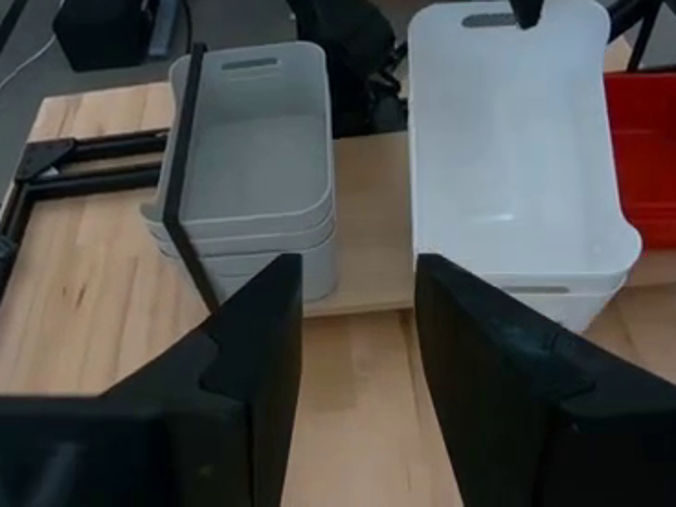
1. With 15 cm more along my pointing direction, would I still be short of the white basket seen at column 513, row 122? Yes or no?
yes
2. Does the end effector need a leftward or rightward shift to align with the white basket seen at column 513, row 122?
right
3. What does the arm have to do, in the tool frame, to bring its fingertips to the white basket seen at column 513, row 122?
right: 13.9 cm / down: 5.5 cm / forward: 34.2 cm
